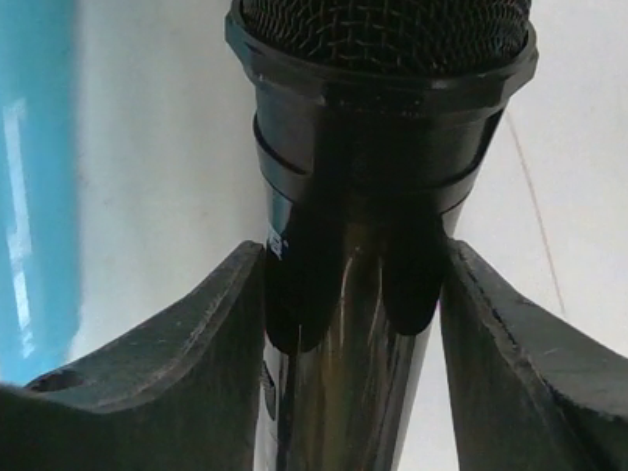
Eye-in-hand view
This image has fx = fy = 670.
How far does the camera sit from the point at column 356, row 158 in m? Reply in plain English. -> The point at column 356, row 158 lies at roughly 0.104 m from the camera.
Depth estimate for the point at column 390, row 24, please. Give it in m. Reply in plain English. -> The point at column 390, row 24 is at a depth of 0.091 m.
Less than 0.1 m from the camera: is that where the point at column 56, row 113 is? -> Nope.
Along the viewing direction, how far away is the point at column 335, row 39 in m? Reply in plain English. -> Seen from the camera, the point at column 335, row 39 lies at a depth of 0.093 m.
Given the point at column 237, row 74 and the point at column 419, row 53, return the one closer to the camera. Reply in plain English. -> Of the point at column 419, row 53 and the point at column 237, row 74, the one nearer the lens is the point at column 419, row 53.
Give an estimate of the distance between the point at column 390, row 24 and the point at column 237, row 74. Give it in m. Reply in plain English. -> As the crow flies, the point at column 390, row 24 to the point at column 237, row 74 is 0.101 m.
